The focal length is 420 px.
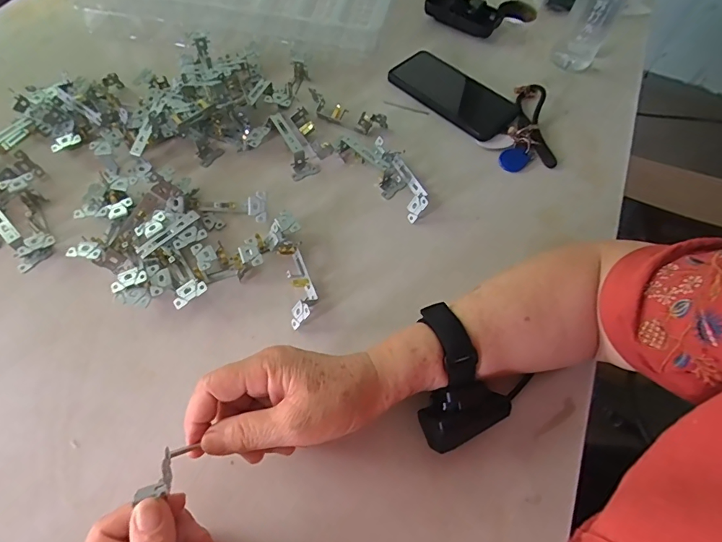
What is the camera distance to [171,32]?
57.0 cm

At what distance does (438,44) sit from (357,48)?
12.0cm

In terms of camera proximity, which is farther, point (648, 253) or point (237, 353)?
point (237, 353)

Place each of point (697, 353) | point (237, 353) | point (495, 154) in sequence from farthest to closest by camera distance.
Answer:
point (495, 154)
point (237, 353)
point (697, 353)

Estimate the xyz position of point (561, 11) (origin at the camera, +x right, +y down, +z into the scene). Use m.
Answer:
(0.314, -0.408, 0.685)

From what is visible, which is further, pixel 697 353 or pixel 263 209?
pixel 263 209

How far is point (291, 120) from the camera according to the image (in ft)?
1.70

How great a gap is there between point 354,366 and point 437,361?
65 millimetres

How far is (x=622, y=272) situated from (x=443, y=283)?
0.15m

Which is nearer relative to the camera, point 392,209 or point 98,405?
point 98,405

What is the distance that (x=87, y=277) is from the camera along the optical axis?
404 millimetres

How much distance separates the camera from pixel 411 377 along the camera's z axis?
315 mm

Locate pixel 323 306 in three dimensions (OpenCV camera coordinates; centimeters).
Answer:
(-3.8, 3.5, 40.9)

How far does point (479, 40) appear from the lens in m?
0.63

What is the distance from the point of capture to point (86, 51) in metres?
0.58

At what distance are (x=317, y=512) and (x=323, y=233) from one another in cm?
26.2

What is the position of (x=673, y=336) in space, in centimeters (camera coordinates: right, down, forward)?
(20.4, 4.3, 28.8)

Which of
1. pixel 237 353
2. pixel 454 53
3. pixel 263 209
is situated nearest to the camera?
pixel 237 353

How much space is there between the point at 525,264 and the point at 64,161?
515 mm

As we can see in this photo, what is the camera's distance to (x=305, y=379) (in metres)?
0.29

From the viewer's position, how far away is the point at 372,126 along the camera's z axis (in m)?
0.54

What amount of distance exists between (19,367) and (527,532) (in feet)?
1.48

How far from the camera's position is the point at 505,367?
0.34m
